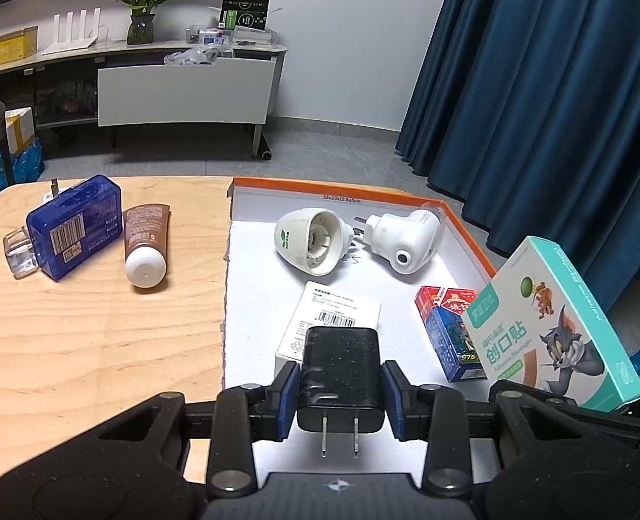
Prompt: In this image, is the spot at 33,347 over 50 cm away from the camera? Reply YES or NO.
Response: NO

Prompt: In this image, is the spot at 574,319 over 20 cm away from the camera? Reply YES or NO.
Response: NO

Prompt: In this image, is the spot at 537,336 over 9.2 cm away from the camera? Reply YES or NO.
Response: YES

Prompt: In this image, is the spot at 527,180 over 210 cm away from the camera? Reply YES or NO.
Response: NO

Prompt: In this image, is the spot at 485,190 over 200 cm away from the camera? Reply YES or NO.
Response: NO

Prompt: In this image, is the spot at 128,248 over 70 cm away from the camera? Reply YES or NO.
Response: NO

